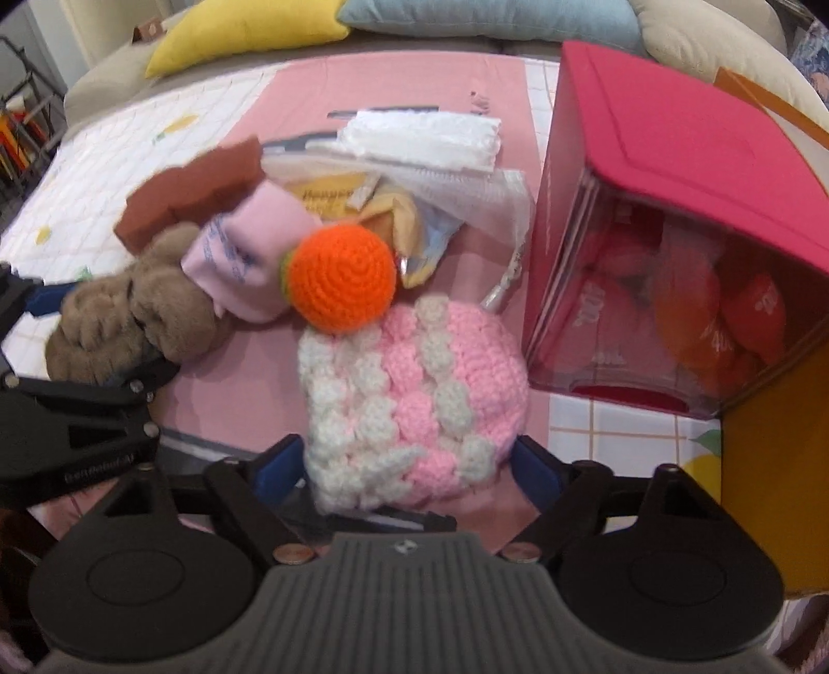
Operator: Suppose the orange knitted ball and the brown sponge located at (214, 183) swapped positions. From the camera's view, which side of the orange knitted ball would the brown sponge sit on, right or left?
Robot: right
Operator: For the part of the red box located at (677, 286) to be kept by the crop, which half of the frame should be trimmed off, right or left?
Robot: left
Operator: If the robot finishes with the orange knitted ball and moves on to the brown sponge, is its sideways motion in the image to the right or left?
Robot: left
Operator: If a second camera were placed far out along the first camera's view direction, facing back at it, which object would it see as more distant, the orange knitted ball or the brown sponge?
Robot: the orange knitted ball
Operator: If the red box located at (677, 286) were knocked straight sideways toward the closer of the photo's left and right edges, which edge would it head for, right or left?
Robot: right
